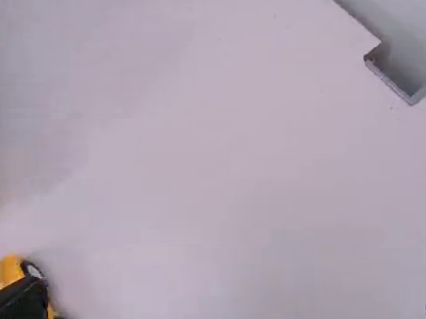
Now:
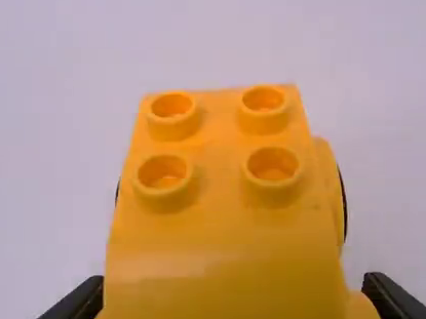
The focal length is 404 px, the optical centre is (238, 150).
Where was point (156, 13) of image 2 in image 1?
[270, 197]
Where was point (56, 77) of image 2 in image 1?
[191, 256]
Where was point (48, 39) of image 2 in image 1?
[184, 217]
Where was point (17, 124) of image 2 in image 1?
[163, 298]
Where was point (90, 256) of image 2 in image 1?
out of view
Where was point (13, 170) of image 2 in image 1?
out of view
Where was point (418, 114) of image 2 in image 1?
out of view
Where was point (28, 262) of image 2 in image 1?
out of view
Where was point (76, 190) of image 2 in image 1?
out of view
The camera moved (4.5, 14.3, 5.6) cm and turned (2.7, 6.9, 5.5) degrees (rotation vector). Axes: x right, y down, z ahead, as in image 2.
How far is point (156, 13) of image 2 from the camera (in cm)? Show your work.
In image 1: (270, 197)
Lens distortion: small
Without the rotation = (270, 197) rotated by (-2.7, -6.9, -5.5) degrees = (227, 215)
Parallax in y = 215 − 13 = 202 px
Pixels from centre = 215 − 150 = 65 px
Depth = (focal length × move down − pixels from centre × move ahead) ÷ parallax = (404 × 14.3 − 65 × 5.6) ÷ 202 = (5777.2 − 364) ÷ 202 = 5413.2 ÷ 202 = 26.8 cm
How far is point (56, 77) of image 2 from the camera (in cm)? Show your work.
In image 1: (191, 256)
Lens distortion: small
Without the rotation = (191, 256) rotated by (-2.7, -6.9, -5.5) degrees = (152, 286)
Parallax in y = 286 − 77 = 209 px
Pixels from centre = 286 − 150 = 136 px
Depth = (focal length × move down − pixels from centre × move ahead) ÷ parallax = (404 × 14.3 − 136 × 5.6) ÷ 209 = (5777.2 − 761.6) ÷ 209 = 5015.6 ÷ 209 = 24.0 cm
